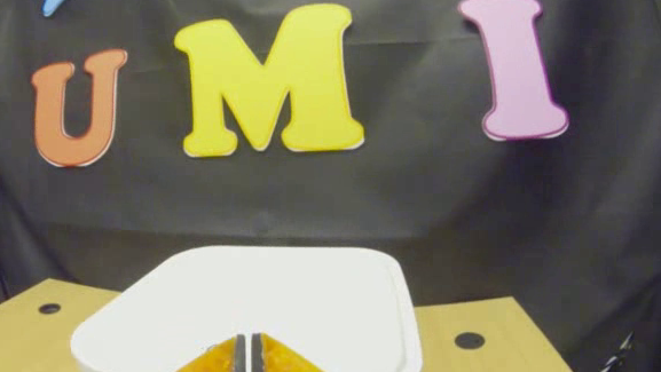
Depth to the surface at (91, 200), please. (in inches) Roughly is fine.

28 in

The surface at (118, 175) is how far from the camera, in inches? Roughly is fine.

27 in

Not the pixel distance, the real one: how far is the surface at (91, 200) from the surface at (118, 175), in inches? Roughly is fine.

4 in

Need depth of the surface at (113, 278) from the camera. (in inches) Roughly is fine.

29 in

